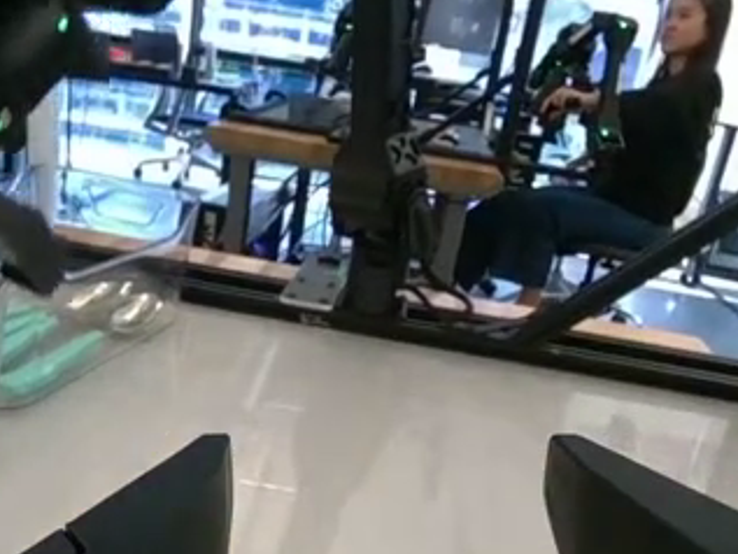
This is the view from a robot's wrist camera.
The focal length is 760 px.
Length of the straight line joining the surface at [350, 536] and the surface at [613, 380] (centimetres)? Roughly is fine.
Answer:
I get 37 cm.
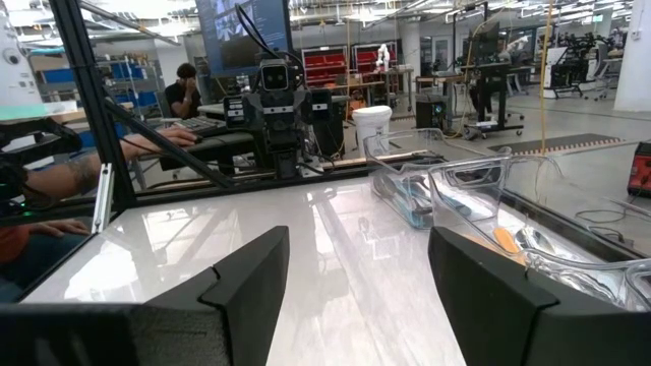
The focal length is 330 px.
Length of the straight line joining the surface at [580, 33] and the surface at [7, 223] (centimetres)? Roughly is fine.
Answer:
I get 673 cm.
